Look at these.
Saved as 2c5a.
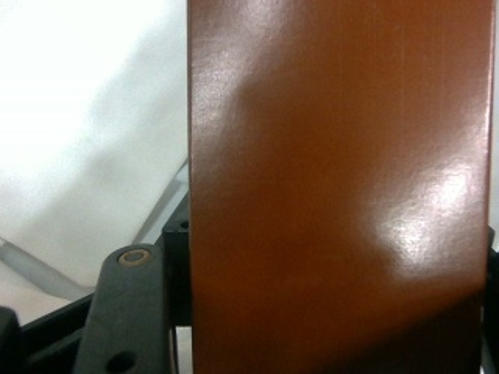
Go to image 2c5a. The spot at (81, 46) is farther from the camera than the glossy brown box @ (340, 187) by 4 in.
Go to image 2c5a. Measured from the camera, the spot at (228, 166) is 3 in away.
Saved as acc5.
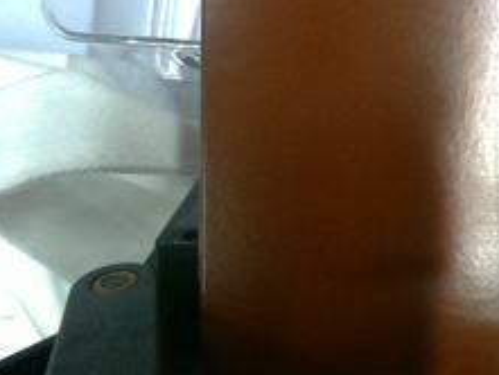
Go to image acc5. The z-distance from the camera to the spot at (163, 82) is 9 in.
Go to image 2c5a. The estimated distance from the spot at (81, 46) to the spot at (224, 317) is 6 in.
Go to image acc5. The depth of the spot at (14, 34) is 9 in.
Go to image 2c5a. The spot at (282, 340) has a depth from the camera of 3 in.
